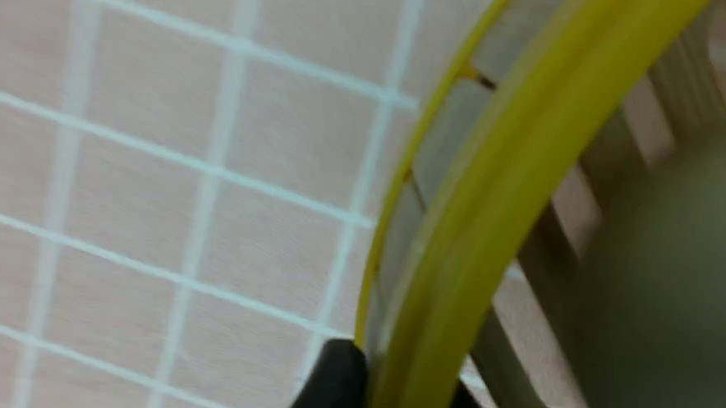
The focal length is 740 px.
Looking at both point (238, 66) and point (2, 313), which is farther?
point (2, 313)

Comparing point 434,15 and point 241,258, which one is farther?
point 241,258

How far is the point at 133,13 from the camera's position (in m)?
0.228

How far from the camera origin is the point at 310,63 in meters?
0.225

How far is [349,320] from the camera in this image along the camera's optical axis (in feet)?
0.796

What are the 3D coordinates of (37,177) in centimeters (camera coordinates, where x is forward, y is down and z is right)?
(24.4, -0.9, -10.6)

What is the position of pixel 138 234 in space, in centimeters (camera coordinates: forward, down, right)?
(24.5, 1.0, -7.4)

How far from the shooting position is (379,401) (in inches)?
3.18

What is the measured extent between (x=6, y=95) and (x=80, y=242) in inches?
2.05

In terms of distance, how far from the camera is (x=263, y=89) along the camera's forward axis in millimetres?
228

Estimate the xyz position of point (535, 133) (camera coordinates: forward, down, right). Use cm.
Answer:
(6.5, -0.6, 1.5)

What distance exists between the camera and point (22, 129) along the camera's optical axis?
0.789 ft

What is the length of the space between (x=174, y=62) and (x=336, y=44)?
51 millimetres

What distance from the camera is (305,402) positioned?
94 millimetres

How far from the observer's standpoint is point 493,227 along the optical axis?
0.066 m

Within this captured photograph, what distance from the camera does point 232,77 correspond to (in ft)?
0.750

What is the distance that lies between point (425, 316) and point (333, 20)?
162mm

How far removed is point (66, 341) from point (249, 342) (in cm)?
6.4

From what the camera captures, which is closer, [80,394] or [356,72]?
[356,72]

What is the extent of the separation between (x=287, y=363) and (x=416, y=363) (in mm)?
180

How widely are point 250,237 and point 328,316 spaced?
3.6 centimetres
